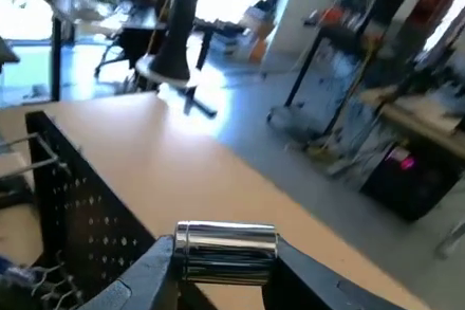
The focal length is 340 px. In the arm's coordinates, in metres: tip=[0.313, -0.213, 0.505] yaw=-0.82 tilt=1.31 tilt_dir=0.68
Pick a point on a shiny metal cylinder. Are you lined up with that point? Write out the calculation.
Shiny metal cylinder: at (226, 252)
Spot straight below the gripper: below the picture
Gap right in the picture ≈ -0.004 m
Gap up in the picture ≈ -0.014 m (measured parallel to the ground, though from here the point appears above the landing spot)
Picture right, in the arm's axes = (cos(yaw), sin(yaw)) = (cos(-0.82), sin(-0.82)) = (0.682, -0.731)
Picture up, in the arm's axes = (-sin(yaw), cos(yaw)) = (0.731, 0.682)
Move = gap right × picture right + gap up × picture up = -0.004 × (0.682, -0.731) + (-0.014) × (0.731, 0.682) = (-0.013, -0.007) m
Goal = tip + move = (0.313, -0.213) + (-0.013, -0.007) = (0.300, -0.220) m
Length of the move = √((-0.013)² + (-0.007)²) = 0.015 m
Lined up (within 0.02 m)? 0.015 < 0.02, so yes
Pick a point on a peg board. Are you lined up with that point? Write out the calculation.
Peg board: at (92, 238)
Spot straight below the gripper: below the picture
Gap right in the picture ≈ -0.058 m
Gap up in the picture ≈ 0.143 m
Picture right, in the arm's axes = (cos(yaw), sin(yaw)) = (cos(-0.82), sin(-0.82)) = (0.682, -0.731)
Picture up, in the arm's axes = (-sin(yaw), cos(yaw)) = (0.731, 0.682)
Move = gap right × picture right + gap up × picture up = -0.058 × (0.682, -0.731) + 0.143 × (0.731, 0.682) = (0.065, 0.140) m
Goal = tip + move = (0.313, -0.213) + (0.065, 0.140) = (0.378, -0.073) m
Length of the move = √(0.065² + 0.140²) = 0.154 m
Lined up (within 0.02 m)? 0.154 ≥ 0.02, so no
